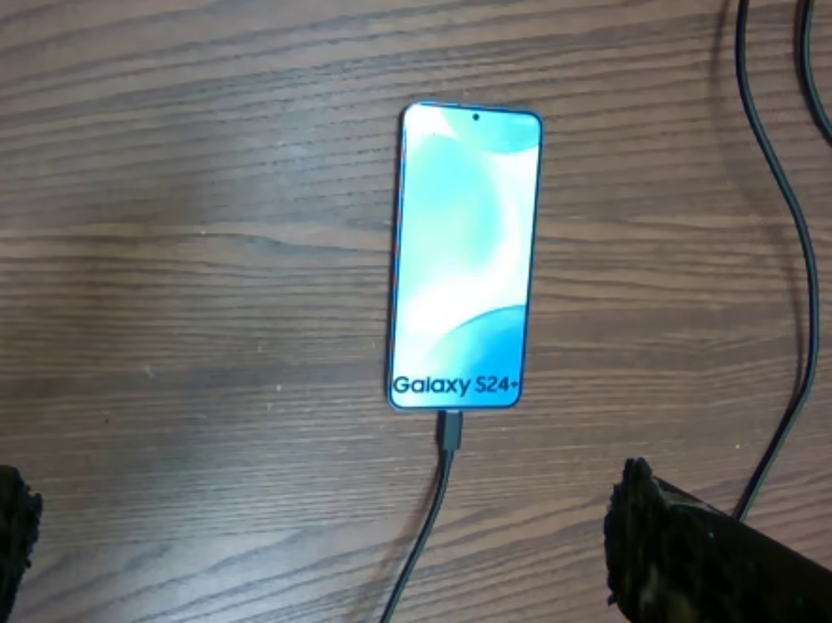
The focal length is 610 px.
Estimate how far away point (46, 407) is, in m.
0.296
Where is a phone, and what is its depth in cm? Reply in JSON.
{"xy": [471, 143], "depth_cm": 31.1}
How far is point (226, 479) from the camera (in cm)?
31.7
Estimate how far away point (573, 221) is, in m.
0.336
